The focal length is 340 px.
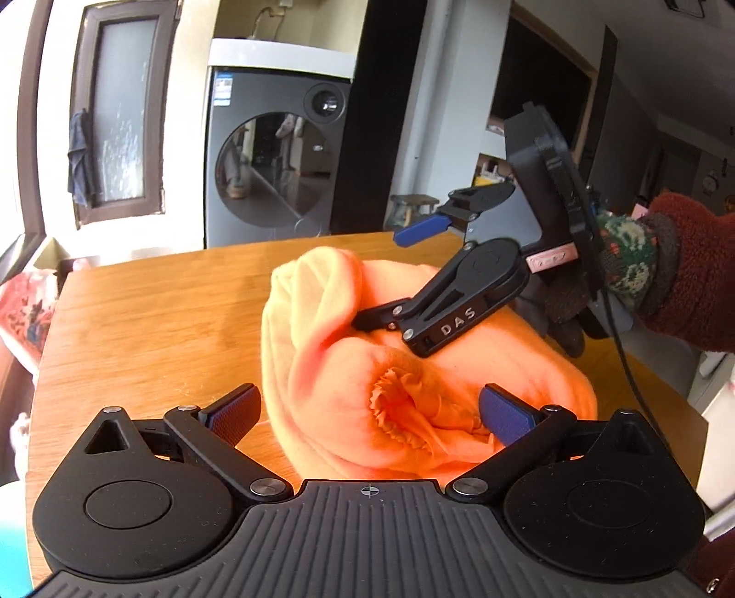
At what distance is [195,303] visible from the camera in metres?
0.294

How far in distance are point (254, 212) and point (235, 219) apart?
91 mm

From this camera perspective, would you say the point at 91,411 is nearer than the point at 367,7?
Yes

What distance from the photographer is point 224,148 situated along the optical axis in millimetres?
1228

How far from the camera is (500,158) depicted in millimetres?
2796

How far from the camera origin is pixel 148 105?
3.342ft

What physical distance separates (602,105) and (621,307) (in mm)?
4666

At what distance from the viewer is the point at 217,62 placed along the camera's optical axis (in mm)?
1027

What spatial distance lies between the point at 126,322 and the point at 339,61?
1500 millimetres

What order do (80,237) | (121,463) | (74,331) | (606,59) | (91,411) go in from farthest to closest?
(606,59)
(80,237)
(74,331)
(91,411)
(121,463)

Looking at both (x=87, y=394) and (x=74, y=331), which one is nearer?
(x=87, y=394)

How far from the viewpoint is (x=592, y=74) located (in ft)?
8.751

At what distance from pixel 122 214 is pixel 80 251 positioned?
27.4 centimetres

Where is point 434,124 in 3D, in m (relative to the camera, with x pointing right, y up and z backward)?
(0.467, 1.243, -2.136)

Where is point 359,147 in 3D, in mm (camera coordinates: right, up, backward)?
(-35, 749, -1543)

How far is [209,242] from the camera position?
4.648ft

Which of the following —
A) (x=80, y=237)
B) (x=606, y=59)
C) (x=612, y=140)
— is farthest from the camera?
(x=612, y=140)

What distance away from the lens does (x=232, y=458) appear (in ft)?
0.229

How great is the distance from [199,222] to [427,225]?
1396mm

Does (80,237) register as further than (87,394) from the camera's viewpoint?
Yes

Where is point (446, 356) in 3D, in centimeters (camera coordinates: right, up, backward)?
(4.5, -3.0, -19.1)

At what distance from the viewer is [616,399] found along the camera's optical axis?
0.279 metres

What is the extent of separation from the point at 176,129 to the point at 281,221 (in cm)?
65.8
